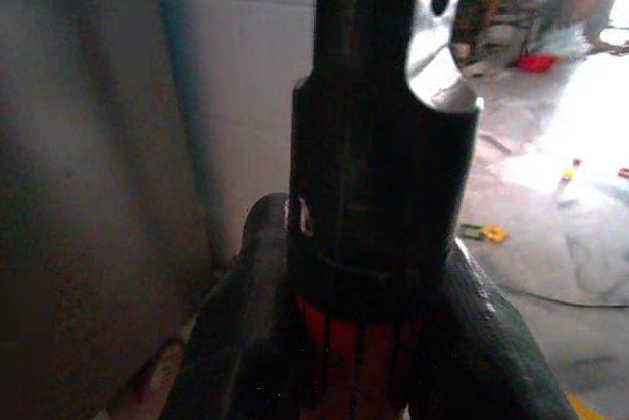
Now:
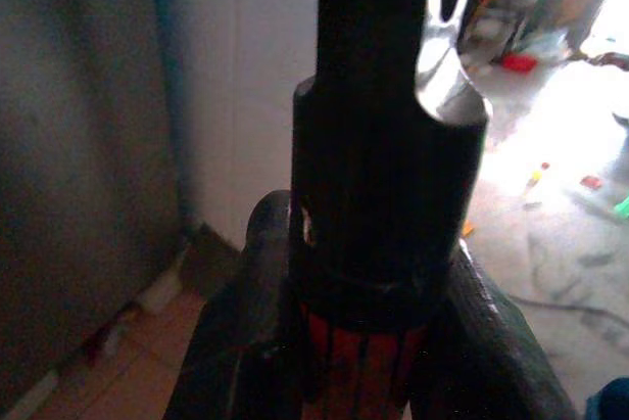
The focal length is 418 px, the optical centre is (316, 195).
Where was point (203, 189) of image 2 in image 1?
[230, 222]
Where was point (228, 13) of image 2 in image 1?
[234, 54]
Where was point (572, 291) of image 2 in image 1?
[620, 290]
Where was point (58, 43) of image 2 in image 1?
[84, 101]
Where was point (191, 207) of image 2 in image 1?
[221, 241]
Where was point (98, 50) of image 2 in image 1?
[119, 103]
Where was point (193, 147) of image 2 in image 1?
[217, 183]
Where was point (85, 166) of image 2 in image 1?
[116, 209]
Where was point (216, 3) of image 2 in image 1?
[223, 47]
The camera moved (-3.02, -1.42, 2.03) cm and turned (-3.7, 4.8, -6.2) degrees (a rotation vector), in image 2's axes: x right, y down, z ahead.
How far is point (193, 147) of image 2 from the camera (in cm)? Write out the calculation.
Same point in image 1: (217, 183)
Lens distortion: small
Without the rotation = (217, 183) rotated by (3.7, -4.8, 6.2) degrees = (182, 142)
Parallax in x = 182 − 193 = -11 px
Pixels from centre = 182 − 316 = -134 px
Depth = (focal length × move right − pixels from centre × move ahead) / parallax = (418 × (-3.02) − (-134) × 2.03) / (-11) = (-1262.36 − (-272.02)) / (-11) = -990.34 / (-11) = 90.0 cm
